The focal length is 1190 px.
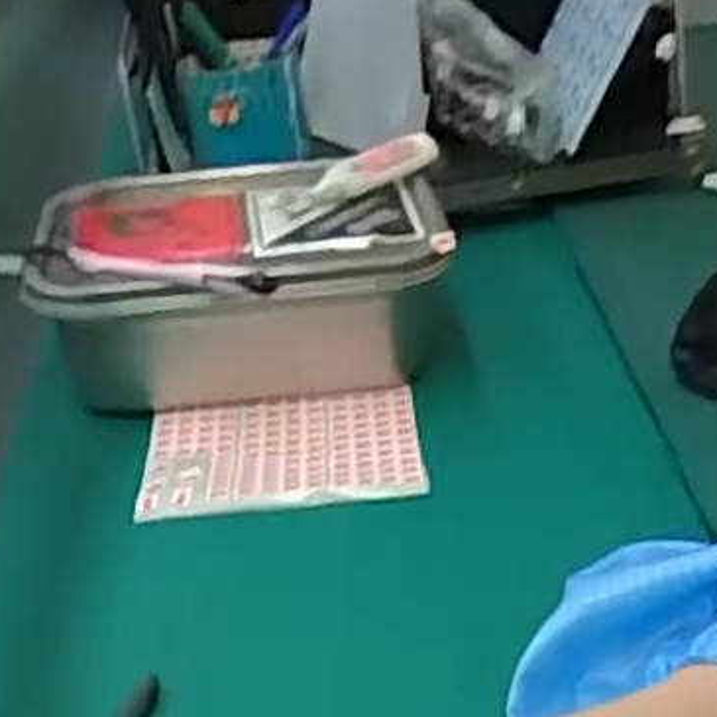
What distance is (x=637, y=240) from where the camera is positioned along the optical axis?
2.689 ft

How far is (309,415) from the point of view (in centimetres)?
68.2

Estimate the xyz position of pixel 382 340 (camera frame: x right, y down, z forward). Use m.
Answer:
(0.014, -0.010, 0.698)

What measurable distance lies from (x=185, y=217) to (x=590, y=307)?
0.265 meters

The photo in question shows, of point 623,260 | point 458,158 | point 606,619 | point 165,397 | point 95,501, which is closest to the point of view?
point 606,619

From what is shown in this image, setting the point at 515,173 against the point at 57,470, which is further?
the point at 515,173

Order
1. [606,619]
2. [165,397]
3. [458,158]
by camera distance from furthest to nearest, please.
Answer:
[458,158] > [165,397] > [606,619]

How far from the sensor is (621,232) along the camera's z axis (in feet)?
2.716

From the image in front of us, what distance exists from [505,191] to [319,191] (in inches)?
8.01

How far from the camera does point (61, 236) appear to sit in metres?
0.743

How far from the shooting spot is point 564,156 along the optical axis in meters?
0.877

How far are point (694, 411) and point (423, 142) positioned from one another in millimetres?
238

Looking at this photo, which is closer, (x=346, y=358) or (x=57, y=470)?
(x=57, y=470)

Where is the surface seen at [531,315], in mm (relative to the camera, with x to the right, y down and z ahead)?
(110, -27, 764)

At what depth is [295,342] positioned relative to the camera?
67.6cm

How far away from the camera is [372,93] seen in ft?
2.910

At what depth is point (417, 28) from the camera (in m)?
0.855

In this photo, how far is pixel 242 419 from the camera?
68.8 cm

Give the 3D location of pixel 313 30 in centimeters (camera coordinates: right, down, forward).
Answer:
(-3.2, -22.6, 84.8)

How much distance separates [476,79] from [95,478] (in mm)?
437

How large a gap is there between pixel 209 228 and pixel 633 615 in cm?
39.5

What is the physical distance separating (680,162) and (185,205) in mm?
357

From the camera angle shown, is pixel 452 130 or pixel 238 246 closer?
pixel 238 246
